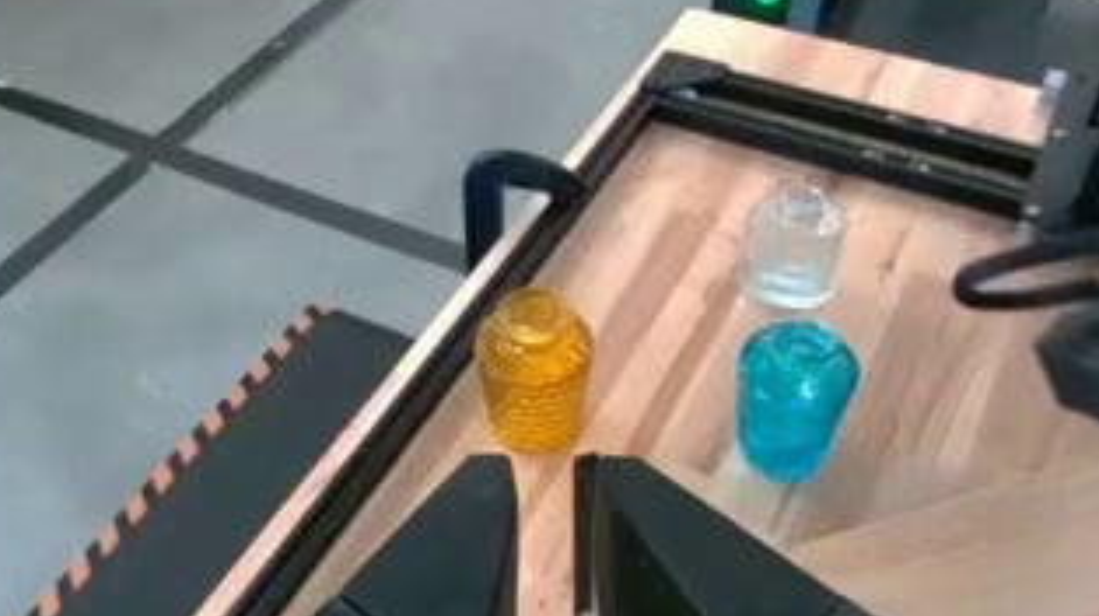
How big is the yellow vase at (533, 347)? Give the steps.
Real size ≈ 10.5 cm
Edges: (533, 288), (533, 449)
Size in pixels = 449 - 288 = 161 px
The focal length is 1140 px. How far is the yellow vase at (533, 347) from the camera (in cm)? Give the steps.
Depth = focal length · real size / size in pixels = 1140 · 10.5 / 161 = 74.3 cm
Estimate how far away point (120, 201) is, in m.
2.34
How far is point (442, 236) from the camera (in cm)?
219.6
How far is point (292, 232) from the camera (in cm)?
223.2
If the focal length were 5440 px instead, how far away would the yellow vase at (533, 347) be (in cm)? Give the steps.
Depth = focal length · real size / size in pixels = 5440 · 10.5 / 161 = 354.8 cm
